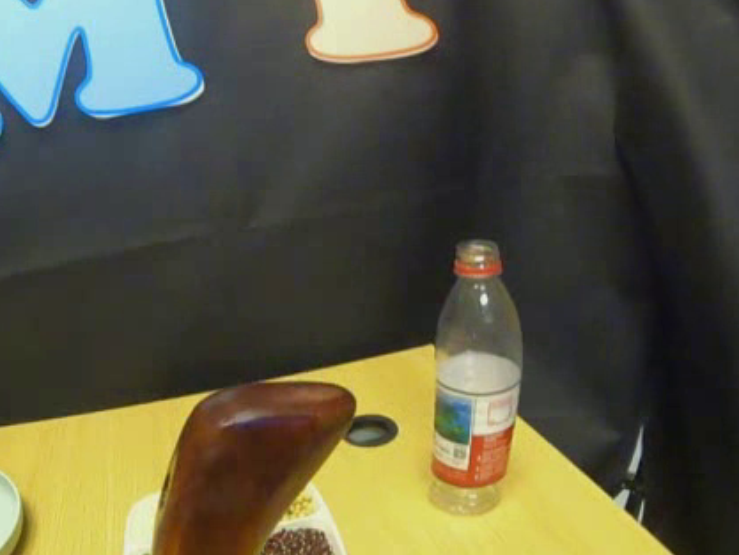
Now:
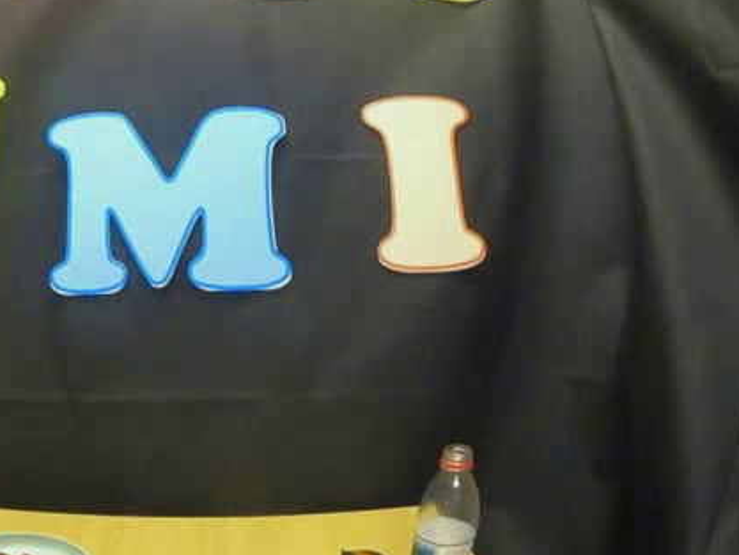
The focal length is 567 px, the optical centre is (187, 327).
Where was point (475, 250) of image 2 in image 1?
[425, 33]
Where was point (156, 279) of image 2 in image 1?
[38, 117]
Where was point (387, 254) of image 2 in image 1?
[317, 45]
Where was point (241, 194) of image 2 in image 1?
[126, 3]
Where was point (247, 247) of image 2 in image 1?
[143, 60]
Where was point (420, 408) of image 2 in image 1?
[397, 222]
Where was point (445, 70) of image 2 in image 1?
out of view
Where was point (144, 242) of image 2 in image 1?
[16, 78]
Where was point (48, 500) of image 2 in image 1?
out of view
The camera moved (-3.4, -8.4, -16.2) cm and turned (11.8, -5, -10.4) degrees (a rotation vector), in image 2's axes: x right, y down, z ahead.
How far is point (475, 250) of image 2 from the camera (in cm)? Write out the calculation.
In image 1: (425, 33)
Lens distortion: too large to triangulate
Estimated depth ≈ 77.7 cm
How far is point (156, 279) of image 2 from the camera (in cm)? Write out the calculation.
In image 1: (38, 117)
Lens distortion: too large to triangulate
Estimated depth ≈ 81.7 cm
